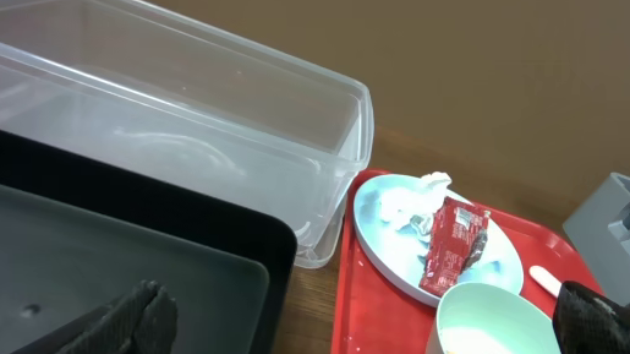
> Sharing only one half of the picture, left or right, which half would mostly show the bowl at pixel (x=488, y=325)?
Right.
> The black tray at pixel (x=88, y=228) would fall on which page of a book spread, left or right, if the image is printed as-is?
Left.
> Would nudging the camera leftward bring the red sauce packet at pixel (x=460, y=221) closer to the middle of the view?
No.
